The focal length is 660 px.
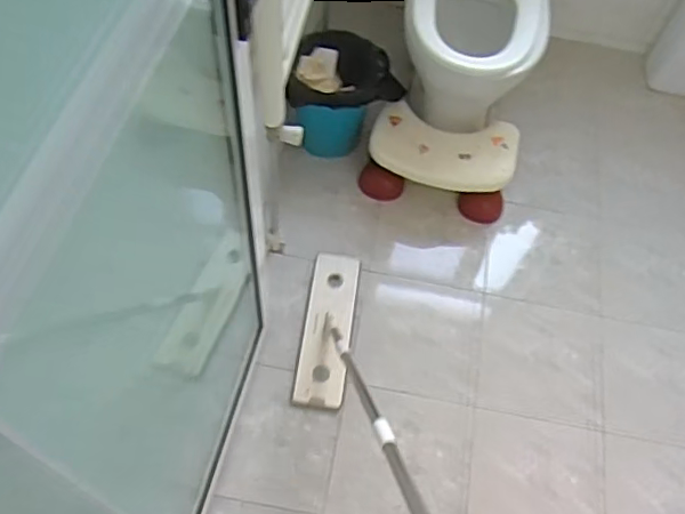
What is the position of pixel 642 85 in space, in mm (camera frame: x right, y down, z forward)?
(874, -501, 1914)

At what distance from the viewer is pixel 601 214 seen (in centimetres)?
163.3

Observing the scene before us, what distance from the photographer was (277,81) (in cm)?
117.5

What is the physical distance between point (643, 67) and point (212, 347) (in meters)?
1.47

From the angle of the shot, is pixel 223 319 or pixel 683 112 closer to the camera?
pixel 223 319

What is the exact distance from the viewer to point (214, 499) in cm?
130.0

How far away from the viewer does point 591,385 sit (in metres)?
1.47

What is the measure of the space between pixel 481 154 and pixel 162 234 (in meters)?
0.92

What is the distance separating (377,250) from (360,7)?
0.65m

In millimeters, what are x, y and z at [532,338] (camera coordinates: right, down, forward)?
(435, 187, 1508)

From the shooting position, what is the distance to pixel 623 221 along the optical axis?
1.62 meters

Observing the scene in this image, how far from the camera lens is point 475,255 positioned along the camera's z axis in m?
1.68

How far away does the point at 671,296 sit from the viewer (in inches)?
61.42

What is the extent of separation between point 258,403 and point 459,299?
0.52 m

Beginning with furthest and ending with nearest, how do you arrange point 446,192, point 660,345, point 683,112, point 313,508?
point 683,112, point 446,192, point 660,345, point 313,508

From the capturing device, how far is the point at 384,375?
1458 mm

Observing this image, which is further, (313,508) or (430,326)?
(430,326)

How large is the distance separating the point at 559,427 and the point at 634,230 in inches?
21.35

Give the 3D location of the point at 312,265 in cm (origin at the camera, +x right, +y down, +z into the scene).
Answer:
(-7.2, 2.0, 158.0)

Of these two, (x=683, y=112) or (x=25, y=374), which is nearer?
(x=25, y=374)

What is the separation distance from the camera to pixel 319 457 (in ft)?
4.47

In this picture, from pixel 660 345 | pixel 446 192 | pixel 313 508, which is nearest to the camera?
pixel 313 508

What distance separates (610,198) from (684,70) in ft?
1.55
